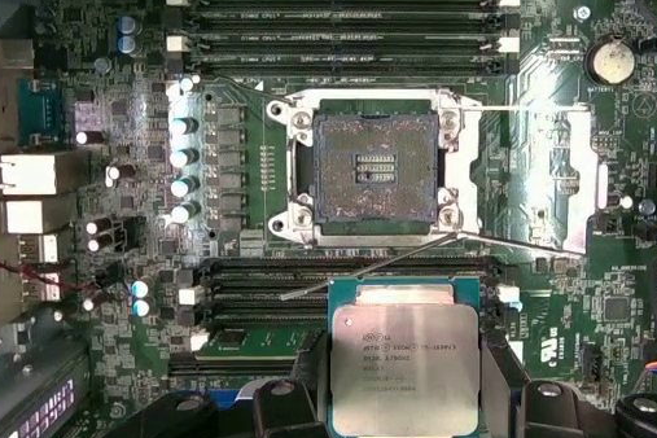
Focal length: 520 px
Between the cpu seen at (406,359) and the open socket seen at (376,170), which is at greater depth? The open socket.
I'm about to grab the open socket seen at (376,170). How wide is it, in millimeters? 86 millimeters.
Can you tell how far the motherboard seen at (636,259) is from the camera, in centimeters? 25.7 centimeters.
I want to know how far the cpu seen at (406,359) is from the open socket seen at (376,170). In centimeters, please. 11.2 centimeters.
